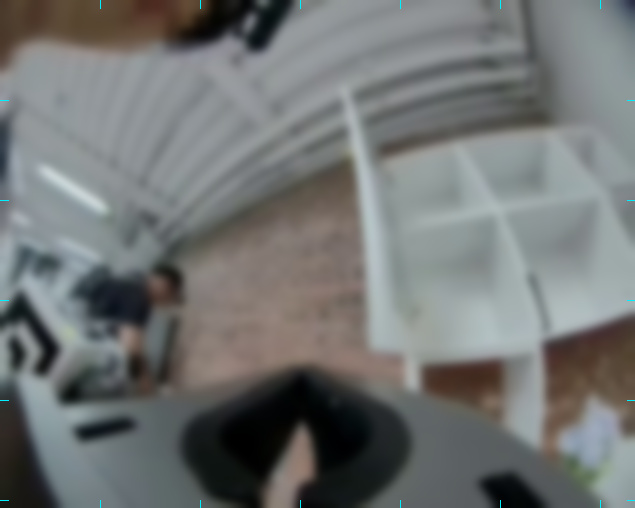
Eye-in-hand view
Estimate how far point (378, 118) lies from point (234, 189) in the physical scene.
1224 mm
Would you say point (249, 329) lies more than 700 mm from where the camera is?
yes
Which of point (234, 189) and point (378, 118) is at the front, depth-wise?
point (378, 118)
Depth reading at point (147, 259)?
2819 mm
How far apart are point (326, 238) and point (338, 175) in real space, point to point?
501 mm
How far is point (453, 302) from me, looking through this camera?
356 mm
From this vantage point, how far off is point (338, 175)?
1258 mm
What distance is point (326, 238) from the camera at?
1047 mm
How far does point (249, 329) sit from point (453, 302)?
1022 mm
